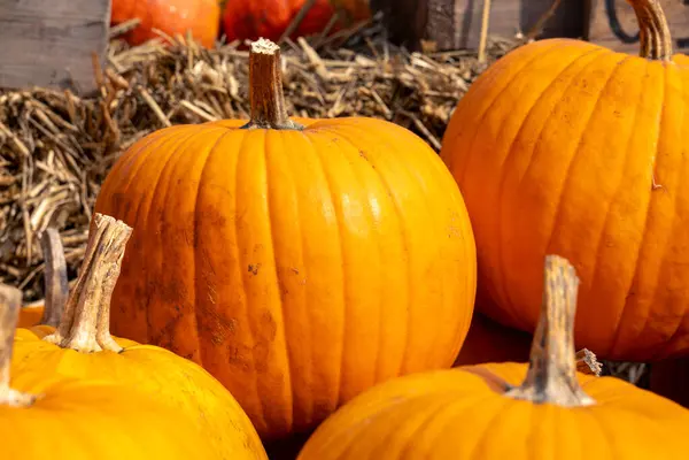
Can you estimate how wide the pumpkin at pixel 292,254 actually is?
approx. 31.4 centimetres
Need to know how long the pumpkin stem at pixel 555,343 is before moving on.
approx. 9.6 centimetres
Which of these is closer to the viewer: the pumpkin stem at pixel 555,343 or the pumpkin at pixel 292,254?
the pumpkin stem
